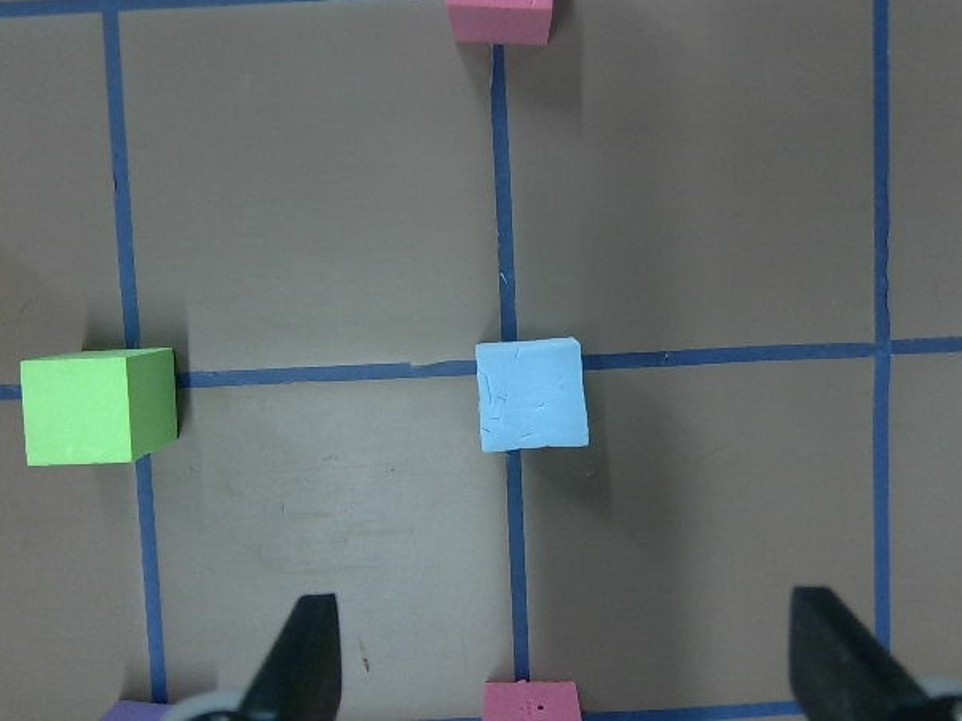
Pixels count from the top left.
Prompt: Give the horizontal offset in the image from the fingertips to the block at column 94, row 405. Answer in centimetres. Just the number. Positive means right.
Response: -24.4

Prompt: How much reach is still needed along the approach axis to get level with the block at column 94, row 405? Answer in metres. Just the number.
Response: 0.255

